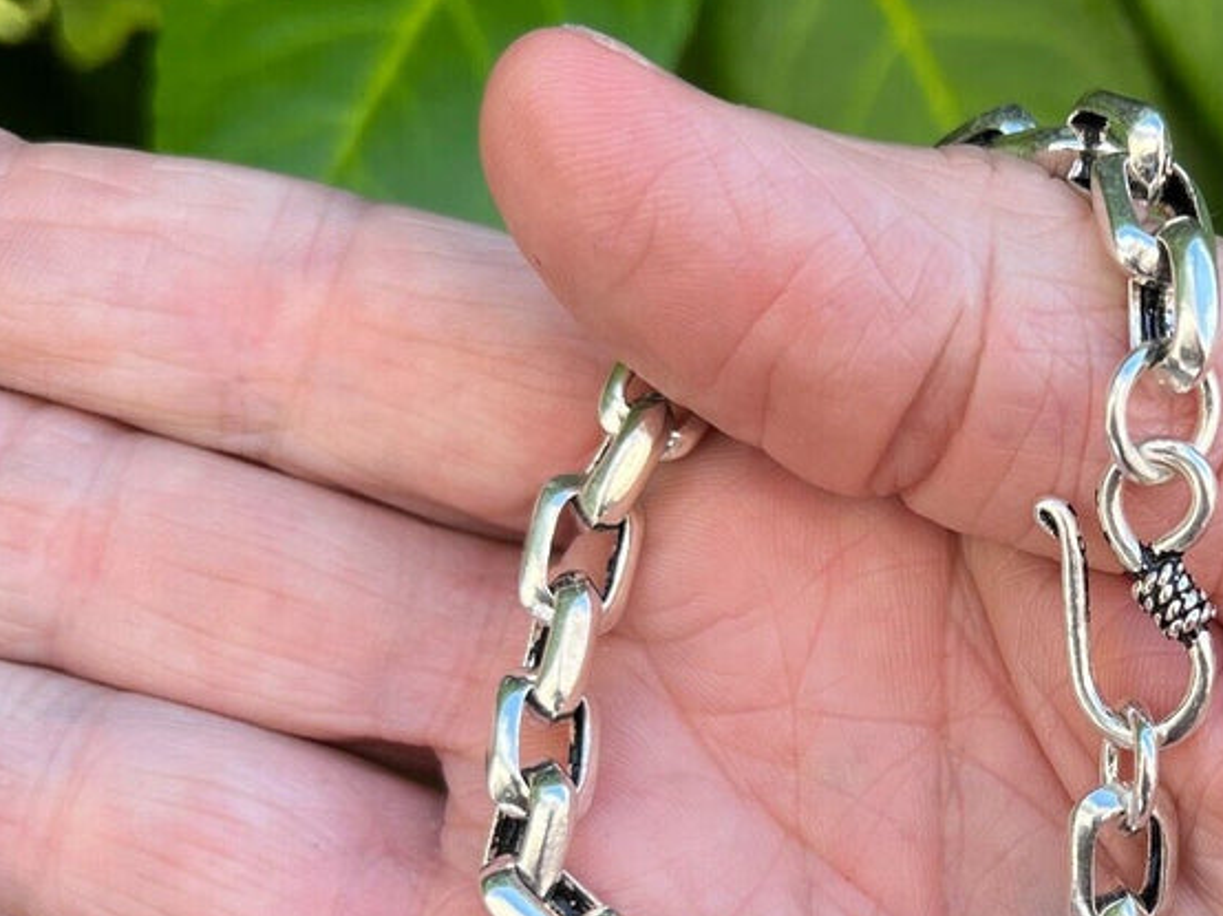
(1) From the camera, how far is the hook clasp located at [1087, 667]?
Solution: ~0.242 m
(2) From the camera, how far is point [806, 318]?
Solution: ~0.231 m
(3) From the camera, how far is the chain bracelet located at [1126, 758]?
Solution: ~0.246 m
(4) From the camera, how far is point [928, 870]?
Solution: ~0.260 m
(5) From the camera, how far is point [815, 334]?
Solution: ~0.232 m
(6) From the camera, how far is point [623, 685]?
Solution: ~0.260 m
